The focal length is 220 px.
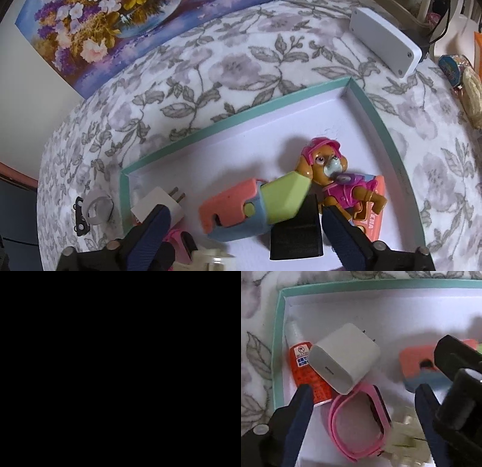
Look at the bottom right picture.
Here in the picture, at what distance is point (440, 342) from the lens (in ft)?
0.374

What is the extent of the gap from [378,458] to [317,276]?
18.7cm

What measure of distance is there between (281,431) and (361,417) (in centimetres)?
10.5

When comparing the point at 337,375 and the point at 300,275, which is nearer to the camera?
the point at 337,375

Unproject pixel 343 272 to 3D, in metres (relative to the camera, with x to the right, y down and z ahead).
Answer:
(-0.019, -0.099, 0.207)

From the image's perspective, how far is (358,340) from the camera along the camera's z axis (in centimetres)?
16.4

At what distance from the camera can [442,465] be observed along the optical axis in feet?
0.239

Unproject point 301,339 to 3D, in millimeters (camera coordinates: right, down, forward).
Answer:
(-50, -24, 173)

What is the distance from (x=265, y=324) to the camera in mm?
191

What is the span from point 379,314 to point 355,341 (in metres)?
0.054

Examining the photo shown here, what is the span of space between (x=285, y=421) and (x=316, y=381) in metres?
0.076

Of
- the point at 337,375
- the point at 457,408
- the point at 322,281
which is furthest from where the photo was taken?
the point at 322,281

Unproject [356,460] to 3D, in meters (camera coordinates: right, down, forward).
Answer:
(-0.005, 0.077, 0.168)

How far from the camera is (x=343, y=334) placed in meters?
0.162

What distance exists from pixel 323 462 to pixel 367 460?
0.038 m

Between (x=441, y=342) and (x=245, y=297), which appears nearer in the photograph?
(x=441, y=342)

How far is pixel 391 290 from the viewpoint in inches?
7.54

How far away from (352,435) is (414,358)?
0.275 feet

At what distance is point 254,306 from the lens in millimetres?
193

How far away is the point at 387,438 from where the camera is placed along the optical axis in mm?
163

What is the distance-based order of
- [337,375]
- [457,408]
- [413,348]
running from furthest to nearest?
[413,348], [337,375], [457,408]

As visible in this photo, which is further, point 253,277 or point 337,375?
point 253,277

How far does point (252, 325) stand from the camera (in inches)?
7.48
